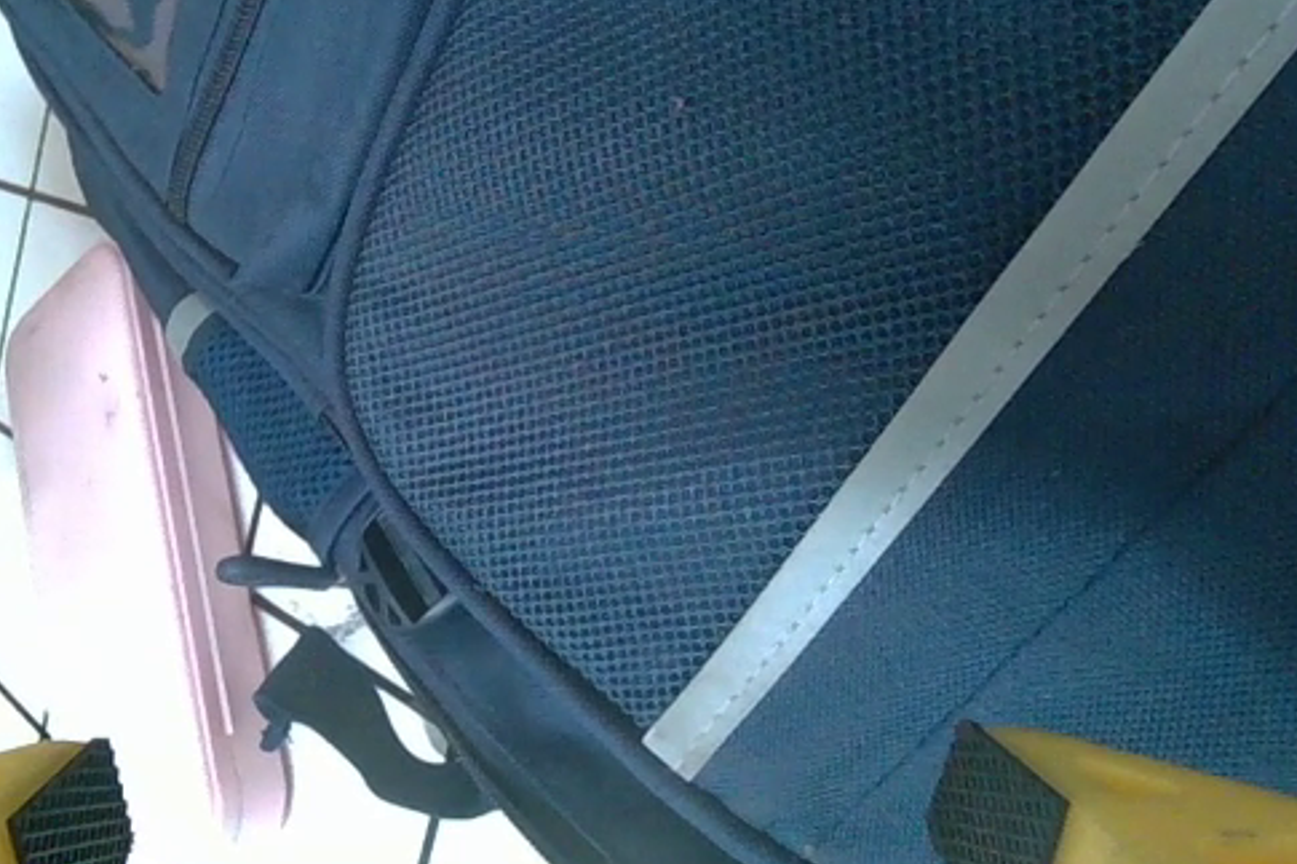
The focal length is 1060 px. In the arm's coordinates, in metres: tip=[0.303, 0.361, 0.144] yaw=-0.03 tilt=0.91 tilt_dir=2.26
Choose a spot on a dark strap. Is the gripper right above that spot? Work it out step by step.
Dark strap: pixel (322, 726)
Going straight down, the gripper lands at: (845, 716)
Error right in the image ≈ -0.172 m
Error up in the image ≈ -0.018 m
Image right, in the arm's axes = (cos(yaw), sin(yaw)) = (cos(-0.03), sin(-0.03)) = (1.000, -0.030)
Image up, in the arm's axes = (-sin(yaw), cos(yaw)) = (0.030, 1.000)
Move = error right · image right + error up · image up = -0.172 · (1.000, -0.030) + (-0.018) · (0.030, 1.000) = (-0.173, -0.013) m
Target = tip + move = (0.303, 0.361) + (-0.173, -0.013) = (0.130, 0.348) m
Length of the move = √((-0.173)² + (-0.013)²) = 0.173 m
Lined up (within 0.02 m)? 0.173 ≥ 0.02, so no
